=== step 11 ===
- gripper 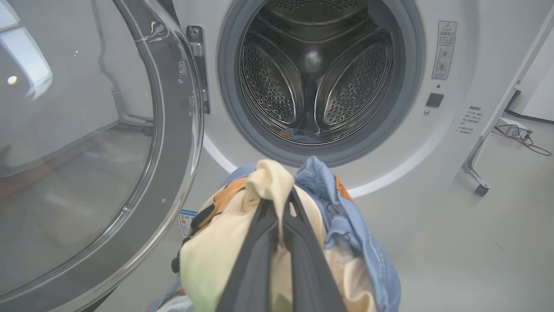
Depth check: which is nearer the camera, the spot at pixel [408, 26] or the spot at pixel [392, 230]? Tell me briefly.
The spot at pixel [408, 26], it seems.
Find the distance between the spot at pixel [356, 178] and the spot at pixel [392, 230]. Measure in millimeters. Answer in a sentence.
They're about 139 mm apart.
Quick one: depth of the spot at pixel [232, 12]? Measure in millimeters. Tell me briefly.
Close to 273 mm.
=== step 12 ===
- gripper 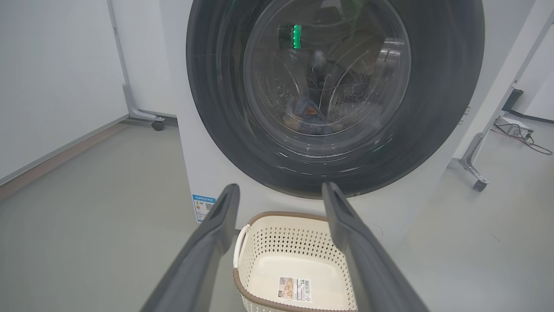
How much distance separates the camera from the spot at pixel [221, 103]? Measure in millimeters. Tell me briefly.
357 mm.
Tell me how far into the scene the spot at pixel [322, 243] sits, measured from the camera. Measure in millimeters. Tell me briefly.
509 mm or so.
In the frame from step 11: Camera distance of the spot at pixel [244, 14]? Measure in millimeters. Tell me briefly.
282 mm.
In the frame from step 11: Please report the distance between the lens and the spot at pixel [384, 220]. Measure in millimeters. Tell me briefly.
Looks like 429 mm.
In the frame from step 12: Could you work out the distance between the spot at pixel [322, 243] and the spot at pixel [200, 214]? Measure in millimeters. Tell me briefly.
Looks like 311 mm.
